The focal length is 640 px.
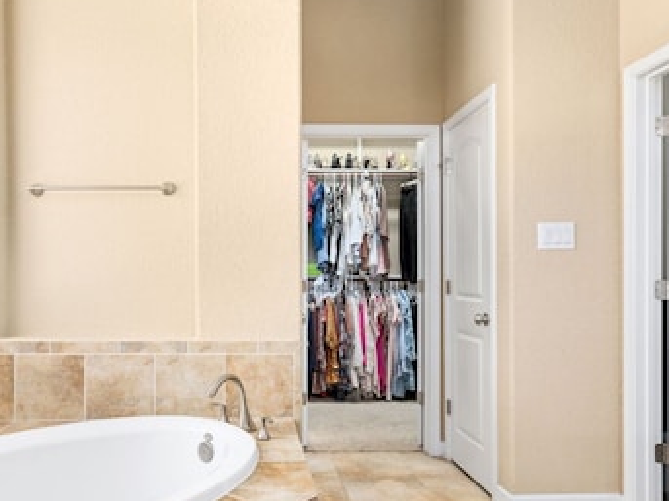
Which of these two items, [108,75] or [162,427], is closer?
[162,427]

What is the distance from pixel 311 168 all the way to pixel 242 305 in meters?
2.40

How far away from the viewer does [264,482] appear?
5.26 feet

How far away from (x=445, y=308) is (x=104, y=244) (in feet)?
6.27

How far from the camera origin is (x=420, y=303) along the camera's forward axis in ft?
12.2

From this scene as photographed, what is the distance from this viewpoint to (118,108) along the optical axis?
2.45m

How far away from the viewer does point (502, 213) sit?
2.85 metres

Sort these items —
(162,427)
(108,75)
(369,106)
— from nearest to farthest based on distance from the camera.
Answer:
(162,427) → (108,75) → (369,106)

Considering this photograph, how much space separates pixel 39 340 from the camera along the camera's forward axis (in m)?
2.30

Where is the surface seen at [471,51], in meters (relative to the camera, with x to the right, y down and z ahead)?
(0.64, -0.95, 3.25)

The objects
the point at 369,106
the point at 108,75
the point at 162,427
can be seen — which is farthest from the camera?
the point at 369,106

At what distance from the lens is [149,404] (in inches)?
91.6

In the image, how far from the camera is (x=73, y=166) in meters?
2.42

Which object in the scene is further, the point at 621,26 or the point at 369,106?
the point at 369,106

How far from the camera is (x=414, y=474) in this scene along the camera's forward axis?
327 cm

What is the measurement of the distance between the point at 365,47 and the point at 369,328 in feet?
6.49

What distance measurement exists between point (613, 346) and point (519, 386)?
41cm

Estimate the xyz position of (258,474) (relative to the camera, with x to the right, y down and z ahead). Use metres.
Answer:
(-0.20, 0.60, 1.66)

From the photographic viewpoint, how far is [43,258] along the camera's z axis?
2398 millimetres

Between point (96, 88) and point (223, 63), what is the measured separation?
51 cm

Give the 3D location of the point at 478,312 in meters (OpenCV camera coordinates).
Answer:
(0.66, 0.30, 3.11)

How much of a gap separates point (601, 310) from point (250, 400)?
1.49 m

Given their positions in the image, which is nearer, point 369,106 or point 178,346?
point 178,346
